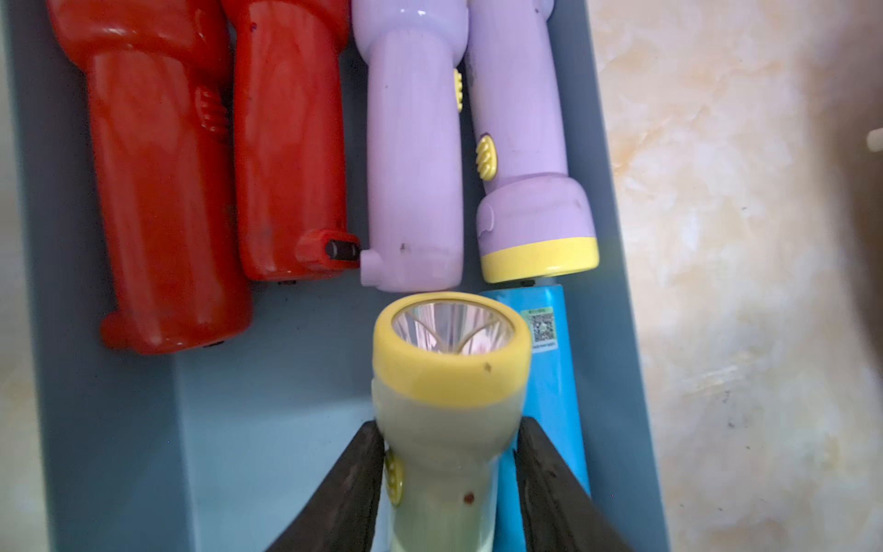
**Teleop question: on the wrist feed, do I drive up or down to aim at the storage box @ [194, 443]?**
Nudge it down.

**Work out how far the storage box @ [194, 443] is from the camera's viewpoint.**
I'd say 11.9 cm.

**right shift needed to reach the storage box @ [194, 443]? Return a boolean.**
False

